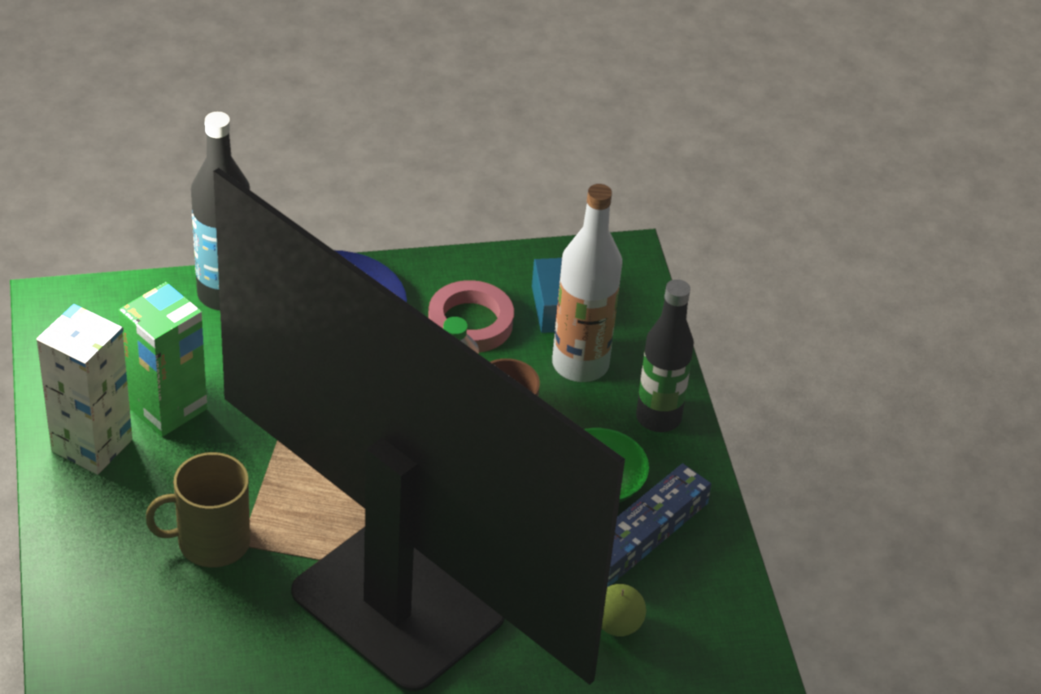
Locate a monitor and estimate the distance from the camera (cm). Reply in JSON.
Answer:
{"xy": [413, 459], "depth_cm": 250.1}

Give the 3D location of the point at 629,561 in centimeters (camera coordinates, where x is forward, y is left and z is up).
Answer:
(275.9, -13.3, -26.0)

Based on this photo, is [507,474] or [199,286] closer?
[507,474]

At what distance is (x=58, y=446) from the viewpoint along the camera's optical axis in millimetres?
2836

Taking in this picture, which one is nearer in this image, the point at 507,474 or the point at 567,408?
the point at 507,474

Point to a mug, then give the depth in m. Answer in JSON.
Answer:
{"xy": [208, 509], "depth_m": 2.659}

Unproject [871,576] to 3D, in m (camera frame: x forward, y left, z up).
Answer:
(3.862, -0.596, -0.390)

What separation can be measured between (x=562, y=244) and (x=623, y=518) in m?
0.537

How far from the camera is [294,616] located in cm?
269.3

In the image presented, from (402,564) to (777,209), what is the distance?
207.9cm

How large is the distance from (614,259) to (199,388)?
0.550 metres

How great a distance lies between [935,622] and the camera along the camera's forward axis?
3.800m

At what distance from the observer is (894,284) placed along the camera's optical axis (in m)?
4.374

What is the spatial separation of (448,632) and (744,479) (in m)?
1.412

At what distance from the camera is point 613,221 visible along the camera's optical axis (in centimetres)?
445.2

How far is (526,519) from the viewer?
239.9 cm

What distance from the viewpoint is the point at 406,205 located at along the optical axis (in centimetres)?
445.0

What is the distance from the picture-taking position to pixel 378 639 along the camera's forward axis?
266.2 cm

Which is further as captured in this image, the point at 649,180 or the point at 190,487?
the point at 649,180
